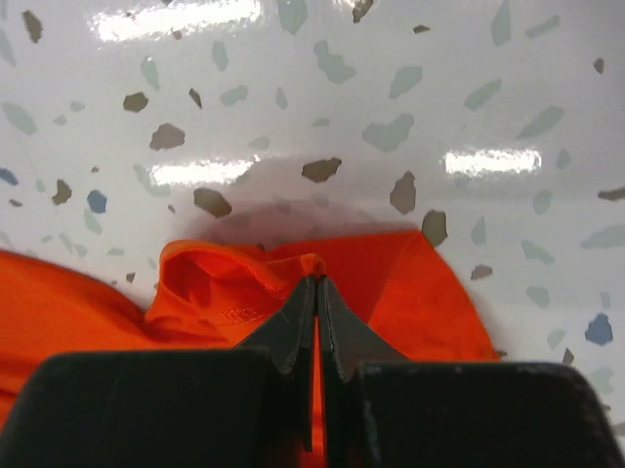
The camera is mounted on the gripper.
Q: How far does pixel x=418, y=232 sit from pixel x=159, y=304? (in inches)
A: approx 5.8 inches
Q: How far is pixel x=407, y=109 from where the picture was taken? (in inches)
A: Its depth is about 6.2 inches.
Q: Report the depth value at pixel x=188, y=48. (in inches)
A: It's 6.3 inches away.
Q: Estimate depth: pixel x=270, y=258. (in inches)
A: That's 7.8 inches.
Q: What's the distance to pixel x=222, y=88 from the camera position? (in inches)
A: The camera is 6.6 inches from pixel x=222, y=88.
